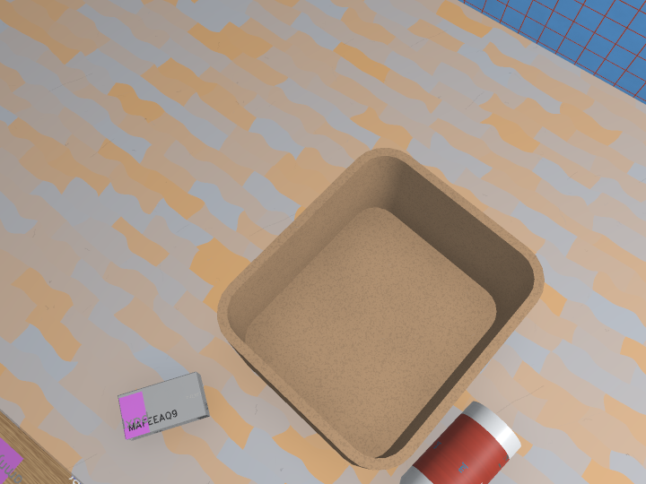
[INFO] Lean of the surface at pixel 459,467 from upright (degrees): 86 degrees
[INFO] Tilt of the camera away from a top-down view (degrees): 20 degrees
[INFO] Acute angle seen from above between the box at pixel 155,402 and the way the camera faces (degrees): 73 degrees
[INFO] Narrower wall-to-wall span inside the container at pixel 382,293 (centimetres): 16.8 centimeters
